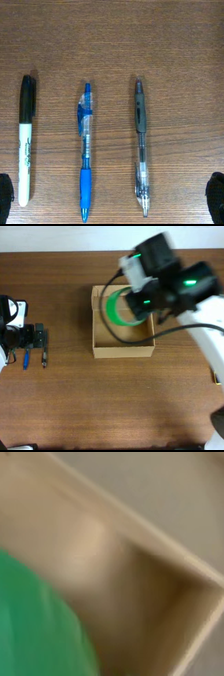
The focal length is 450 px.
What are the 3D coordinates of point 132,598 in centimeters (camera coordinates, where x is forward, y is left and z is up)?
(37.9, -1.7, -2.8)

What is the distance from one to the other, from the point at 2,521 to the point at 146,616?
0.144 metres

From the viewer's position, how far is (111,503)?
0.926ft

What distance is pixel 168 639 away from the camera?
0.334 metres

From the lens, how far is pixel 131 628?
1.242 feet

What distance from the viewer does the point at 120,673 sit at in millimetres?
377

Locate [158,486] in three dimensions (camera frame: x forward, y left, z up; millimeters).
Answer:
(307, -32, 53)

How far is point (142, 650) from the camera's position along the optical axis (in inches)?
14.80

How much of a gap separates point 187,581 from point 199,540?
0.076m

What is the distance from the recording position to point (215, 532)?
0.307 m

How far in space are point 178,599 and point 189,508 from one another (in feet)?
0.308

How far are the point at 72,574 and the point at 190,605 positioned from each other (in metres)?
0.100

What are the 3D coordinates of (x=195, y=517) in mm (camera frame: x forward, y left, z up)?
(307, -57, 32)

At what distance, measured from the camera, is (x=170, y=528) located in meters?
0.288

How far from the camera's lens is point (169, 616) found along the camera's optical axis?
1.210ft

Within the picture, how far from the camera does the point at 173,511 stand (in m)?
0.299
